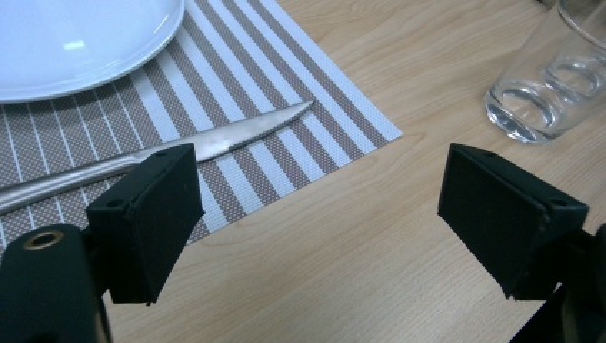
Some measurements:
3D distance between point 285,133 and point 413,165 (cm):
9.3
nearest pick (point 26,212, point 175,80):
point 26,212
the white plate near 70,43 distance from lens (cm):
23.0
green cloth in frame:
nope
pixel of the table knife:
215,143
